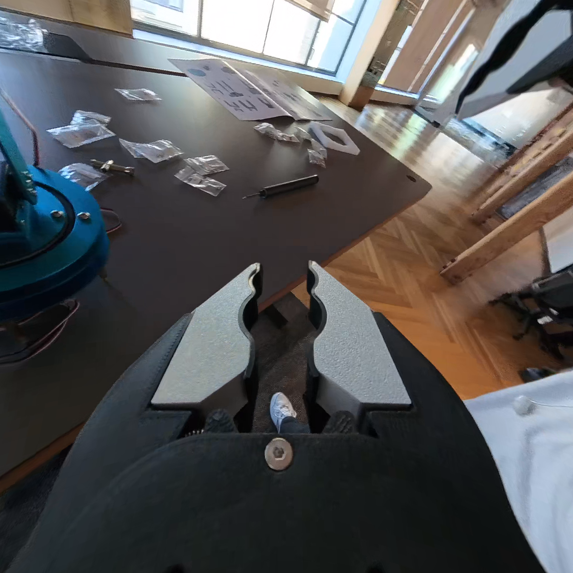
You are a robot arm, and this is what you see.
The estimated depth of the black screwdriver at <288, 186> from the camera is 435 mm.
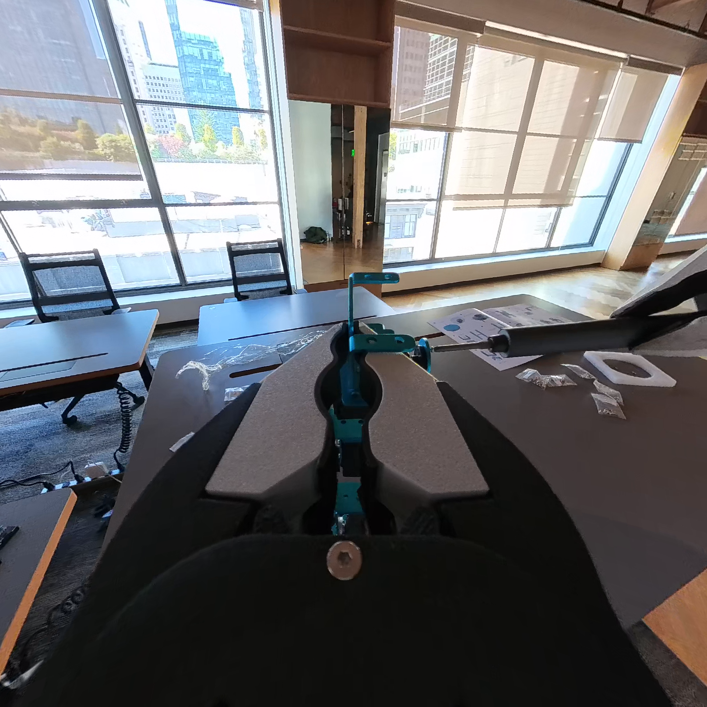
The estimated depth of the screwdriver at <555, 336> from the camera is 155 mm.
